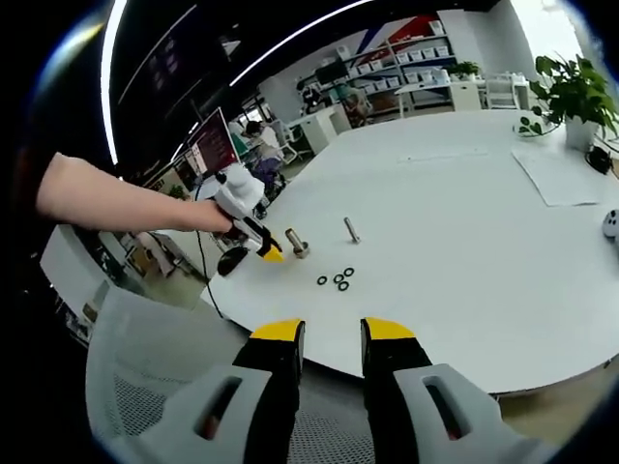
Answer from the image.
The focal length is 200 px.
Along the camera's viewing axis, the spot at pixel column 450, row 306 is 0.216 metres out.
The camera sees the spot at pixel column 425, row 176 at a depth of 0.458 metres.
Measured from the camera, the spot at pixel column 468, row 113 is 0.693 metres away.
